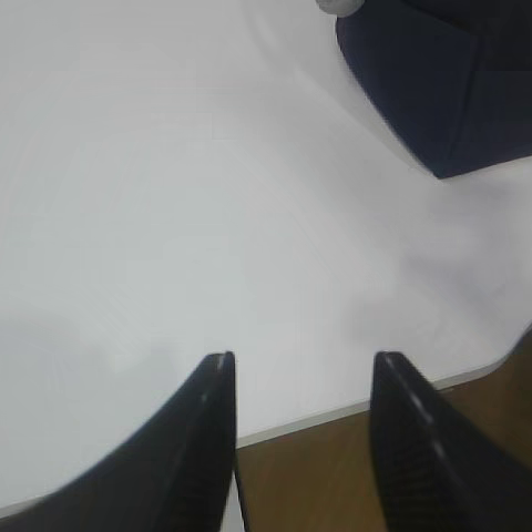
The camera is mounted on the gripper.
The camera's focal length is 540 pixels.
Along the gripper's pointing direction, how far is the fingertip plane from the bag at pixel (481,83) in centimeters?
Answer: 28.1 centimetres
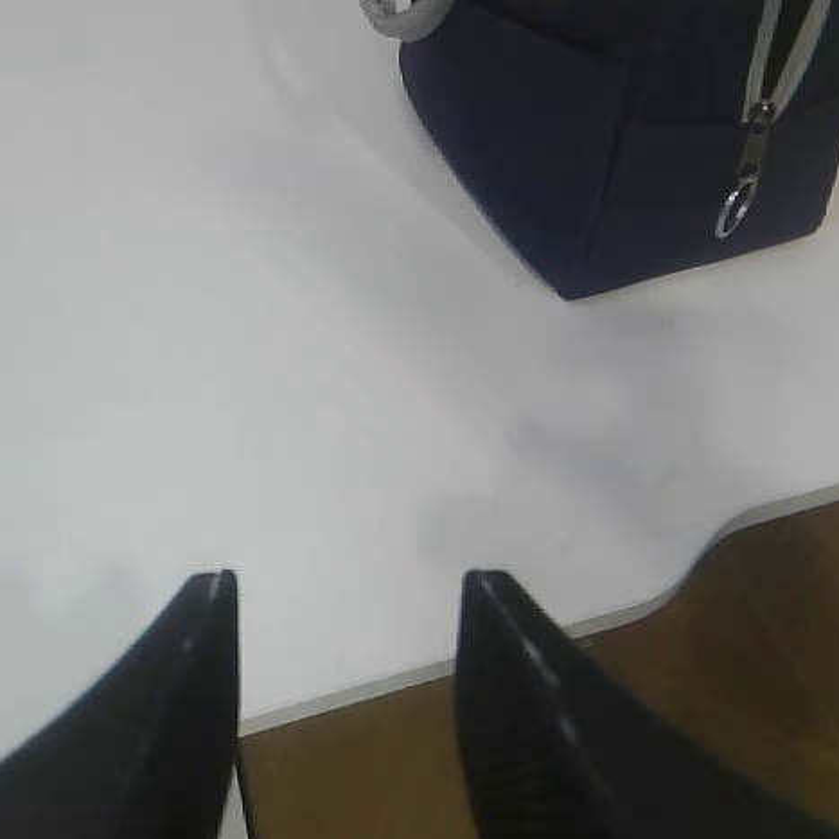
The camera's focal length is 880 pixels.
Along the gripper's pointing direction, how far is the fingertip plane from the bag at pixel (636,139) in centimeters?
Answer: 28.2 centimetres
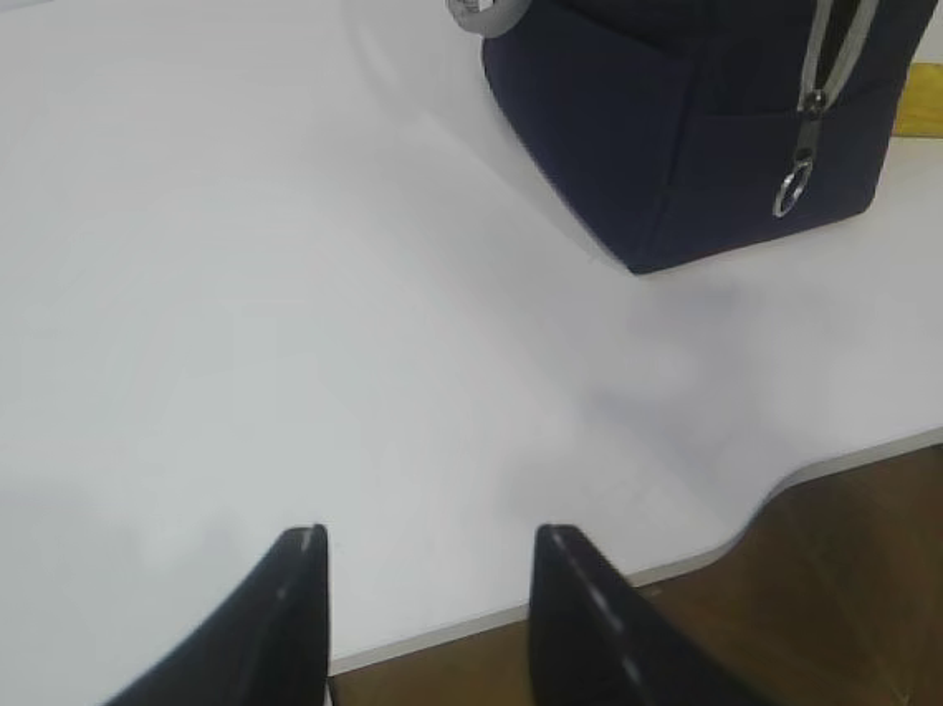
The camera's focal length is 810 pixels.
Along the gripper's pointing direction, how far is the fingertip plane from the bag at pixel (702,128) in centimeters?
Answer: 28.3 centimetres
